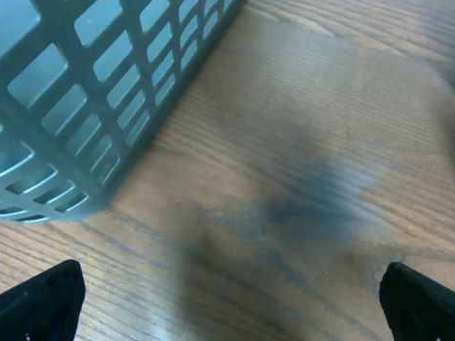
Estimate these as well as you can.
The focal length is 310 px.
Operator: I want to know the distance between the gripper fingertips and the grey basket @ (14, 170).
Robot: Approx. 0.099 metres
